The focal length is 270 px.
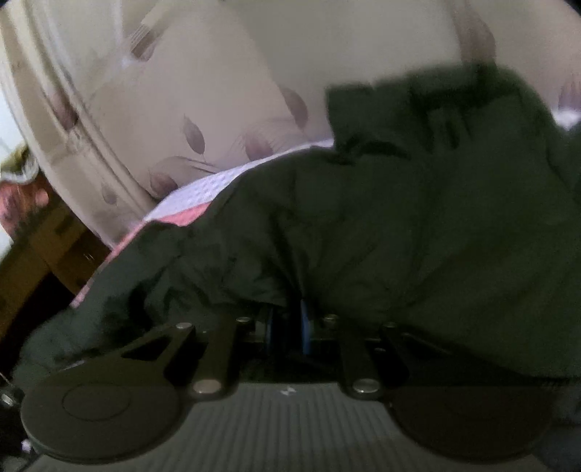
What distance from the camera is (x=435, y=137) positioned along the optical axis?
19.6 centimetres

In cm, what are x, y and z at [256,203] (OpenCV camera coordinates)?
(-2.8, -2.9, 22.1)

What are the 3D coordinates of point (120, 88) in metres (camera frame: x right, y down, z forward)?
(-0.346, -0.306, 0.412)

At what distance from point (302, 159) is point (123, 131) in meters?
0.473

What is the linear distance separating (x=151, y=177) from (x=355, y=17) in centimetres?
54.6

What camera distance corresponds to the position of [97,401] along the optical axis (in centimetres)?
4.0

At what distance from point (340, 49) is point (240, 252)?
0.254 metres

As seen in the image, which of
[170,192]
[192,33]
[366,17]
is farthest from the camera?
[170,192]

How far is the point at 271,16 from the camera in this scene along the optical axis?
24.0 cm

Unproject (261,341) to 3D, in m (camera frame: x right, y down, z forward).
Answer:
(-0.010, 0.035, 0.090)

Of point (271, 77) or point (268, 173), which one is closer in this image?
point (268, 173)

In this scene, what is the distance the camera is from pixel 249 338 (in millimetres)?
89

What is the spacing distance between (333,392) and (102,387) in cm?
5.4

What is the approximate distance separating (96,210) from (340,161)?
0.897 meters

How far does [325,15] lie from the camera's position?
226 millimetres

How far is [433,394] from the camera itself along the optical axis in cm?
4.8

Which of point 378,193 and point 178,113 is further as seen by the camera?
point 178,113

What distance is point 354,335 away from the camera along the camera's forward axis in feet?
0.271

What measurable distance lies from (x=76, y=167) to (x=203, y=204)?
2.201 ft

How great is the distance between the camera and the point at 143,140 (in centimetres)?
50.5

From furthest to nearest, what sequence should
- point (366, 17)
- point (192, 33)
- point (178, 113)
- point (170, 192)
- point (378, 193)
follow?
point (170, 192) → point (178, 113) → point (192, 33) → point (366, 17) → point (378, 193)

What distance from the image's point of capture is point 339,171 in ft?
0.702

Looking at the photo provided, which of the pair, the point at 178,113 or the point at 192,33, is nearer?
the point at 192,33
